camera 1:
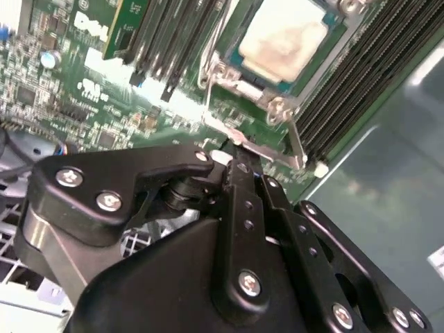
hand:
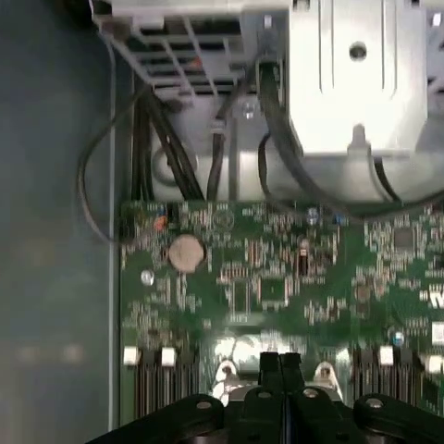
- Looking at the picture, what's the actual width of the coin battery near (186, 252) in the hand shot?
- ~2.0 centimeters.
